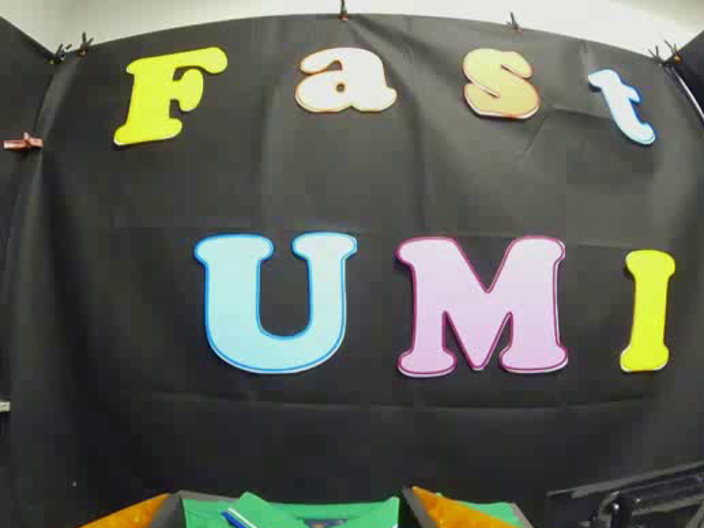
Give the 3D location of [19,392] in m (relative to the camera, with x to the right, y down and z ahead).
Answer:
(-0.772, 0.329, 0.790)

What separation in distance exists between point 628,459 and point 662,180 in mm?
804

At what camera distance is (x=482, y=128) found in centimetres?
99.2

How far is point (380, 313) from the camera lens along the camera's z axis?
0.900 m

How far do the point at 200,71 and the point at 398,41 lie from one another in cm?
52.1

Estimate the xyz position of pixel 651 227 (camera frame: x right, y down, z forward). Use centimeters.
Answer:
(75.6, -12.7, 93.4)

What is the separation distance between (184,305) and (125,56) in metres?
0.864

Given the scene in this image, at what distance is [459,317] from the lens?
89.6 cm

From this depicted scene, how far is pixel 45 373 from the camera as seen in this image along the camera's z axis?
32.79 inches

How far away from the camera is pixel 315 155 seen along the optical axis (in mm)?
975

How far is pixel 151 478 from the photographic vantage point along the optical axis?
0.816 m

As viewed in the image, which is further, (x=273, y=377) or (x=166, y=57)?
(x=166, y=57)

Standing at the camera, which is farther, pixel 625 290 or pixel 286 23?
pixel 286 23

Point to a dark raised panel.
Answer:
(652, 504)

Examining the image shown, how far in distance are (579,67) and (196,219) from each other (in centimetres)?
114.8

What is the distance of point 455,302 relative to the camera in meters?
0.904

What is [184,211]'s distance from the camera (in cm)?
94.1
